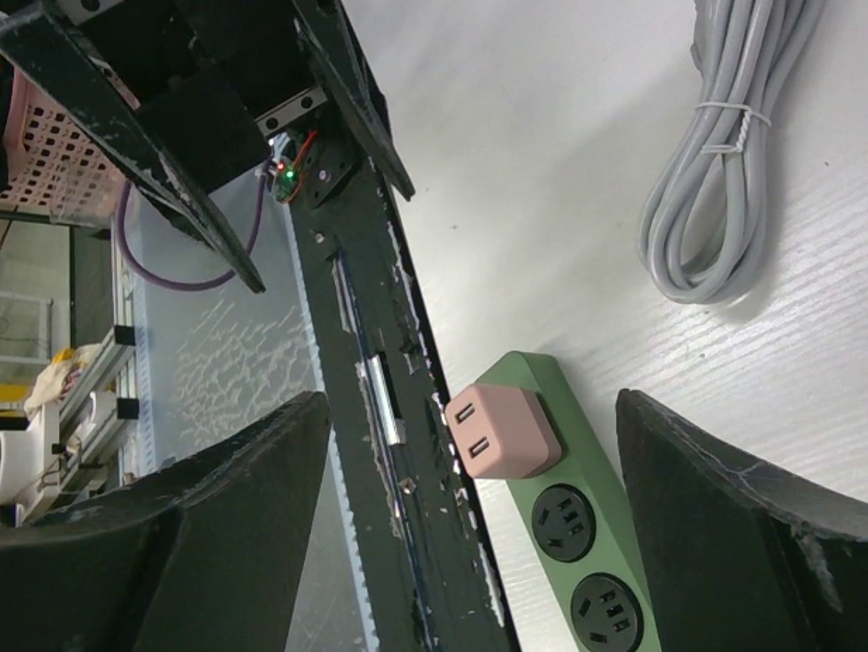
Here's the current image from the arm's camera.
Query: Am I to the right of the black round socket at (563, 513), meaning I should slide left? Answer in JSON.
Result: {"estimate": false}
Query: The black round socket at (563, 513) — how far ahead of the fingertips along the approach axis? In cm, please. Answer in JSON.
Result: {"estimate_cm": 3.6}
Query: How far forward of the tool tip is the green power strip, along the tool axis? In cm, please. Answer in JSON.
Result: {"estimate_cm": 10.4}
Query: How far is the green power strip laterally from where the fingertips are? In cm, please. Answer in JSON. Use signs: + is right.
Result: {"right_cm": 3.0}
